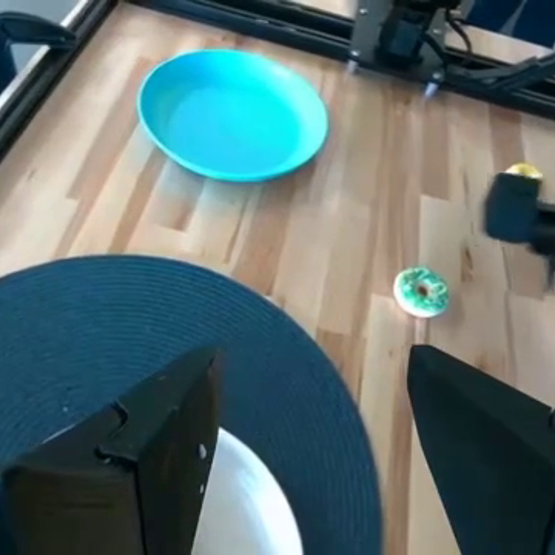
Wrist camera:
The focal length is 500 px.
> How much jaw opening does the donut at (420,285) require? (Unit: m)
about 0.051 meters
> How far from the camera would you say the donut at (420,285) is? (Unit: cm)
about 46.4 centimeters
